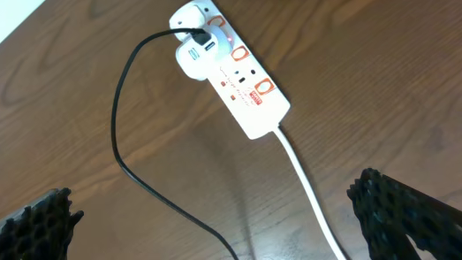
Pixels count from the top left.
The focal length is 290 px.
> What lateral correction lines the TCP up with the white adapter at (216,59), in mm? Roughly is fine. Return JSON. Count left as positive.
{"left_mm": -17}
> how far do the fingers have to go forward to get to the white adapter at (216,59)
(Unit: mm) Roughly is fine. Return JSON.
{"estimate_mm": 266}
